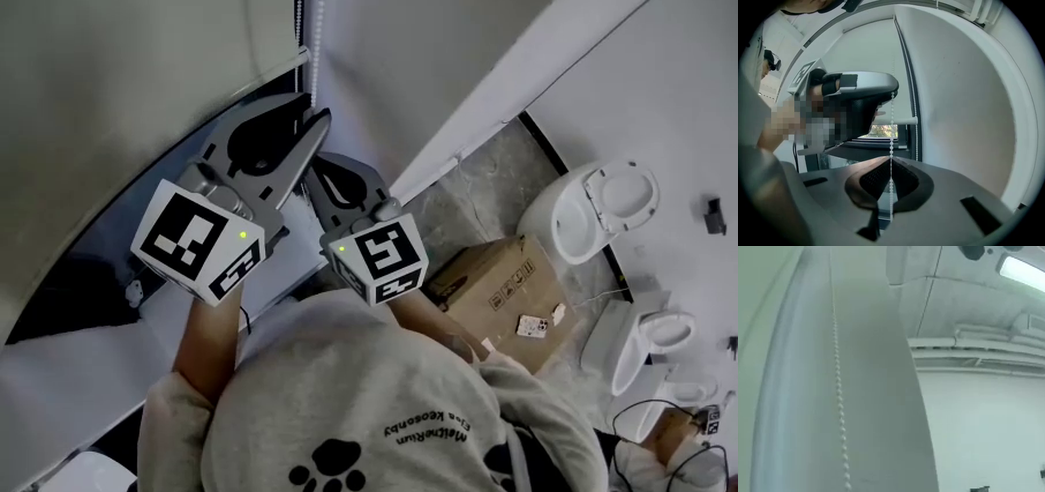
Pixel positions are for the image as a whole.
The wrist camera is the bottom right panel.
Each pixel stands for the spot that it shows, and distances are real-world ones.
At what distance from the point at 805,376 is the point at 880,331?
0.130 meters

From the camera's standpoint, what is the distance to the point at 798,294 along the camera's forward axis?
0.335 m

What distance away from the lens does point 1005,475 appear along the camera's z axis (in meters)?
1.587

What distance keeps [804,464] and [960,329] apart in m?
2.113

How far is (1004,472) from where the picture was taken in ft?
5.253

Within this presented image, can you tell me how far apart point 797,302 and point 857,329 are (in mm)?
152

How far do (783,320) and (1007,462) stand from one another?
233.4 centimetres

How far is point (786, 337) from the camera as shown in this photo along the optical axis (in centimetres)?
25.9

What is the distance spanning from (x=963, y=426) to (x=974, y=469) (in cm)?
47.3

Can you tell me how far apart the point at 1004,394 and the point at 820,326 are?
2.547m

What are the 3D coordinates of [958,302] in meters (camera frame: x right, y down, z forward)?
(0.696, -0.709, 1.883)

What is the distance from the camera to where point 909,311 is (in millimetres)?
1892

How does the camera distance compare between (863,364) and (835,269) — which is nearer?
(863,364)

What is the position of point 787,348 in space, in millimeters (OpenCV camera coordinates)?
(-153, -40, 246)

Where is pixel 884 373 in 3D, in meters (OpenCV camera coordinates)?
(-0.008, 0.006, 0.229)

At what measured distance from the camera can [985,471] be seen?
1582mm

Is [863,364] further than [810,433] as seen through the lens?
Yes

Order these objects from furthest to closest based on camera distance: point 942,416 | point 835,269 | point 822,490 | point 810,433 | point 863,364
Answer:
point 942,416
point 835,269
point 863,364
point 810,433
point 822,490

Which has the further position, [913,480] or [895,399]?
[895,399]

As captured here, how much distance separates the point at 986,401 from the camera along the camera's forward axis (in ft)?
6.937

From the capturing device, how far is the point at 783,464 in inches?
5.95

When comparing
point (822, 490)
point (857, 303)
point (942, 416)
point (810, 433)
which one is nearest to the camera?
point (822, 490)

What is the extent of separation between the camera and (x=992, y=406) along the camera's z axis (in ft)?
6.821
